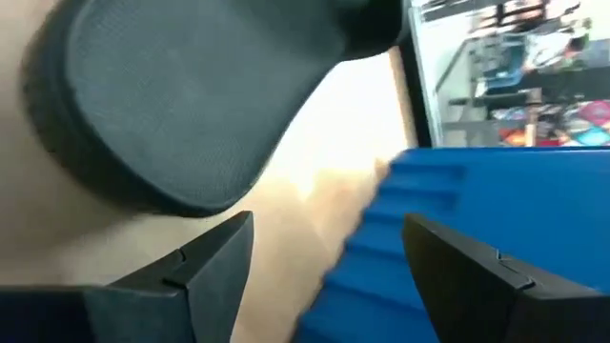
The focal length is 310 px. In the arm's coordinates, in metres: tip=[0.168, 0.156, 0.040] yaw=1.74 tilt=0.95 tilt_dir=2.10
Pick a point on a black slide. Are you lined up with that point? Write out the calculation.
Black slide: pixel (182, 106)
Going straight down, the gripper lands at: (236, 211)
Gap right in the picture ≈ -0.037 m
Gap up in the picture ≈ 0.042 m
Picture right, in the arm's axes = (cos(yaw), sin(yaw)) = (cos(1.74), sin(1.74)) = (-0.168, 0.986)
Picture up, in the arm's axes = (-sin(yaw), cos(yaw)) = (-0.986, -0.168)
Move = gap right * picture right + gap up * picture up = -0.037 * (-0.168, 0.986) + 0.042 * (-0.986, -0.168) = (-0.035, -0.044) m
Target = tip + move = (0.168, 0.156) + (-0.035, -0.044) = (0.133, 0.112) m
Length of the move = sqrt((-0.035)^2 + (-0.044)^2) = 0.056 m
Lined up (within 0.02 m)? 0.056 >= 0.02, so no
